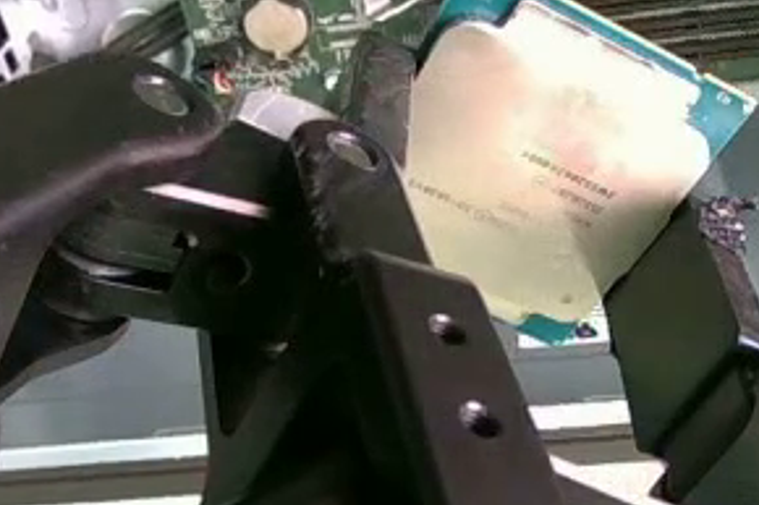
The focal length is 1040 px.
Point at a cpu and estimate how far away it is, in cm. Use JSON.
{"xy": [558, 166], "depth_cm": 14.5}
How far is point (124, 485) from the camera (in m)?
0.242
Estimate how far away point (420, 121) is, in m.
0.140
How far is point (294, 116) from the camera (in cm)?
12.3
